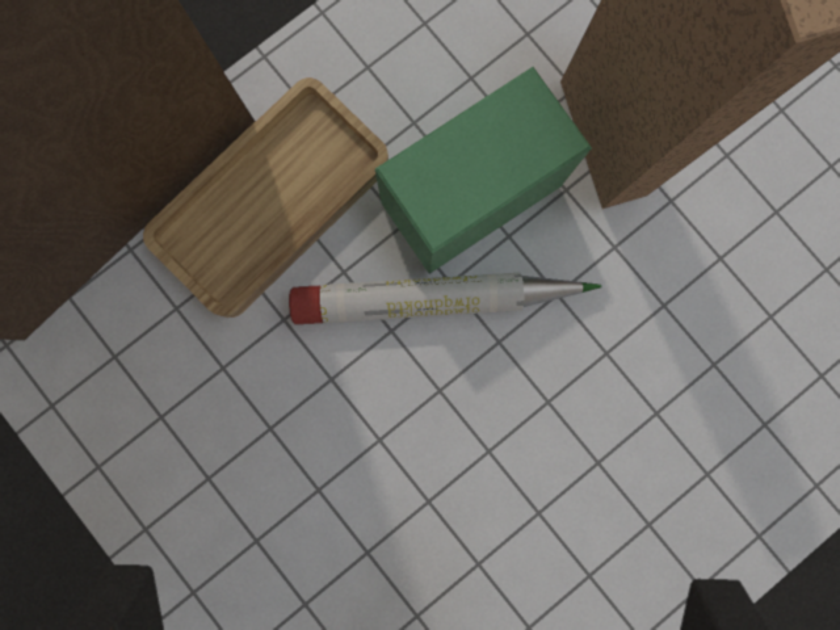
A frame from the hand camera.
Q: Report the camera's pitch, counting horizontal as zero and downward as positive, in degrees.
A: 85°
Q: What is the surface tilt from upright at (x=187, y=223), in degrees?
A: 89°
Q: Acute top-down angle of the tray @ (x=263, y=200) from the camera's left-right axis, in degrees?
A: 45°
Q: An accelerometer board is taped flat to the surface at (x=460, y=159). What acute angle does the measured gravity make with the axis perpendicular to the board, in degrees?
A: 0°
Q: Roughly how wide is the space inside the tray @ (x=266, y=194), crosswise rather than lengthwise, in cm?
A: 4.7 centimetres
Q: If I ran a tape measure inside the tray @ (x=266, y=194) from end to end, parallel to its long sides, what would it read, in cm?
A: 9.9 centimetres
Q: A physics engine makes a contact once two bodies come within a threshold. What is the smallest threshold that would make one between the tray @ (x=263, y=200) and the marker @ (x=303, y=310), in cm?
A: 1.0 centimetres
